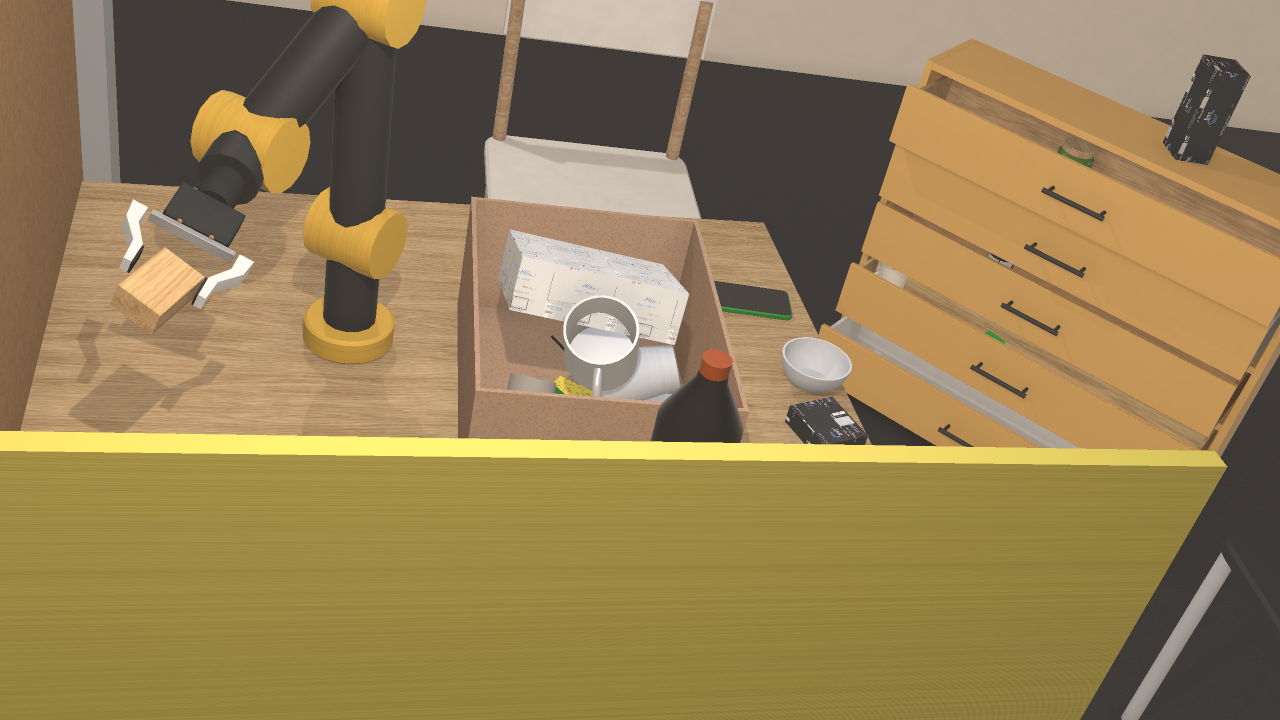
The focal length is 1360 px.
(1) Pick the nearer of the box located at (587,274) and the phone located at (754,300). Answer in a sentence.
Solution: Between the box located at (587,274) and the phone located at (754,300), the one closer to the camera is the box.
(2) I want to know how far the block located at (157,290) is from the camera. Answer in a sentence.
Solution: Judging by eye, the block located at (157,290) is 1.29 m from the camera.
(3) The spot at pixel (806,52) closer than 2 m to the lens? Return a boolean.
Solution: false
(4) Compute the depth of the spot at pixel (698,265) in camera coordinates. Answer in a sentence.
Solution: The camera sees the spot at pixel (698,265) at a depth of 1.76 m.
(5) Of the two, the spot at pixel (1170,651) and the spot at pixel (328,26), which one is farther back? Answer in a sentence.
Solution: Comparing how far the spot at pixel (1170,651) and the spot at pixel (328,26) are from the camera, the farther is the spot at pixel (1170,651).
